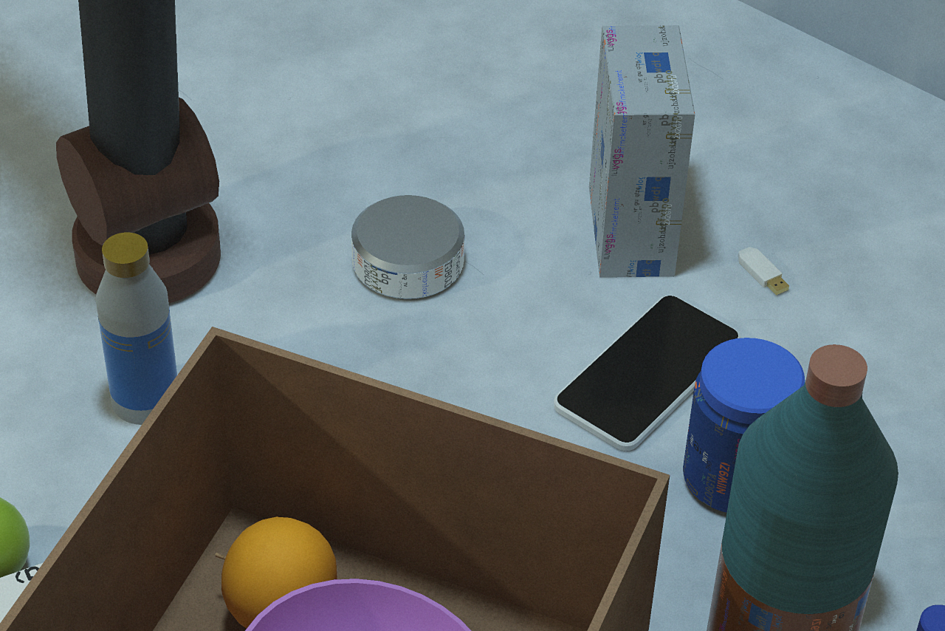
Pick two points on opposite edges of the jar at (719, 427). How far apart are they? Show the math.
Real size ≈ 11.6 cm
Opposite edges: (686, 483), (772, 342)
Apparent size = √((772 - 686)² + (483 - 342)²) = 165 px
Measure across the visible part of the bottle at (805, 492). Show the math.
Real size ≈ 8.6 cm
Opposite edges: (733, 480), (890, 508)
Apparent size = √((890 - 733)² + (508 - 480)²) = 159 px
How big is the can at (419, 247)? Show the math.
Real size ≈ 8.3 cm
Opposite edges: (351, 247), (464, 247)
Apparent size = 464 - 351 = 113 px
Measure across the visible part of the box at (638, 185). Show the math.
Real size ≈ 18.9 cm
Opposite edges: (631, 276), (652, 25)
Apparent size = √((652 - 631)² + (276 - 25)²) = 252 px
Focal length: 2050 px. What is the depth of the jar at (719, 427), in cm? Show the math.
Depth = focal length · real size / apparent size = 2050 · 11.6 / 165 = 144.1 cm
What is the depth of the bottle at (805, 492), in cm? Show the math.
Depth = focal length · real size / apparent size = 2050 · 8.6 / 159 = 110.9 cm
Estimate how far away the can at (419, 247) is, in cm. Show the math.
Depth = focal length · real size / apparent size = 2050 · 8.3 / 113 = 150.6 cm
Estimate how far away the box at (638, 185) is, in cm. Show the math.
Depth = focal length · real size / apparent size = 2050 · 18.9 / 252 = 153.8 cm
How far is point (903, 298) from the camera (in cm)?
154.5
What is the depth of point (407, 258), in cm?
151.5
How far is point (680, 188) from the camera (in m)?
1.492
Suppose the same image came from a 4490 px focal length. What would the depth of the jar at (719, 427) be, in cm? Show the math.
Depth = focal length · real size / apparent size = 4490 · 11.6 / 165 = 315.7 cm
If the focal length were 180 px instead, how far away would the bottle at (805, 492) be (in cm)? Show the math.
Depth = focal length · real size / apparent size = 180 · 8.6 / 159 = 9.7 cm
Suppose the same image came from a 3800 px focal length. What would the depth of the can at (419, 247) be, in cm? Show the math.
Depth = focal length · real size / apparent size = 3800 · 8.3 / 113 = 279.1 cm
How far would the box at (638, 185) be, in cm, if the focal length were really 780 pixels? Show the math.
Depth = focal length · real size / apparent size = 780 · 18.9 / 252 = 58.5 cm
